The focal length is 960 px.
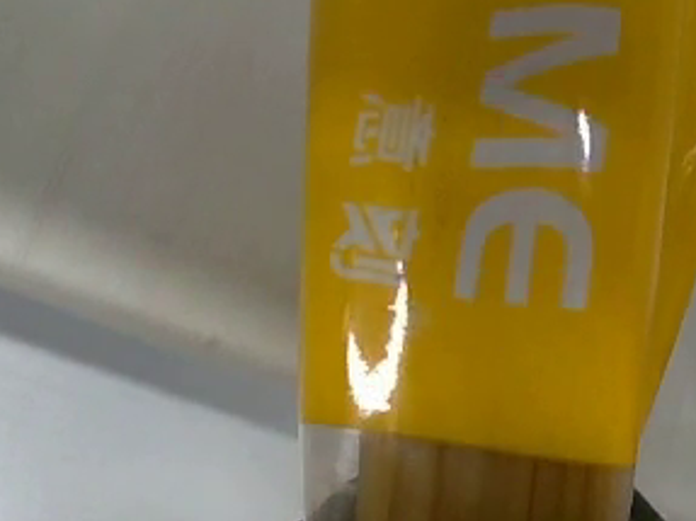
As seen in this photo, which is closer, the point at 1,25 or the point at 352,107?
the point at 352,107

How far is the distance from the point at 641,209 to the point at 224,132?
126 mm

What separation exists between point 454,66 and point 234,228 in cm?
10.7

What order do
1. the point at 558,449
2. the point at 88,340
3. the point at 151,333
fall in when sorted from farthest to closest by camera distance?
the point at 88,340 → the point at 151,333 → the point at 558,449

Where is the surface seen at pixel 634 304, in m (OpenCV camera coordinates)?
(0.031, 0.005, 0.101)

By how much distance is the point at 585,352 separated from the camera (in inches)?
3.88

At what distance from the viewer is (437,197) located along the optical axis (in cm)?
10.3

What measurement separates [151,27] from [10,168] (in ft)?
0.141

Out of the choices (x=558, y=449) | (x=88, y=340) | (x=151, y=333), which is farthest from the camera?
(x=88, y=340)

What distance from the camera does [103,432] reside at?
25.1 cm

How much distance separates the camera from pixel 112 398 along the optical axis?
254 millimetres

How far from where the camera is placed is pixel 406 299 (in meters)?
0.103

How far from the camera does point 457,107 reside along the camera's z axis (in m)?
0.104

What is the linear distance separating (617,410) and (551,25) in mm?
42

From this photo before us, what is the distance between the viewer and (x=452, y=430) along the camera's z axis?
0.099 m

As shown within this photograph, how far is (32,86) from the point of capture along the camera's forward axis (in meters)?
0.203

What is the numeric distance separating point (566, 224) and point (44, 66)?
0.136 meters

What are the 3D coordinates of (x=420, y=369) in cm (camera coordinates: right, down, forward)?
(0.8, 1.2, 10.1)

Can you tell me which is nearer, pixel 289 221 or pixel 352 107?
pixel 352 107

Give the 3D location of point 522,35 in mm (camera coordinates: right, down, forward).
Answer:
(19, -24, 103)

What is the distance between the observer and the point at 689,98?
114 mm

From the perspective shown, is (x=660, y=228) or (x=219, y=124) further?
(x=219, y=124)
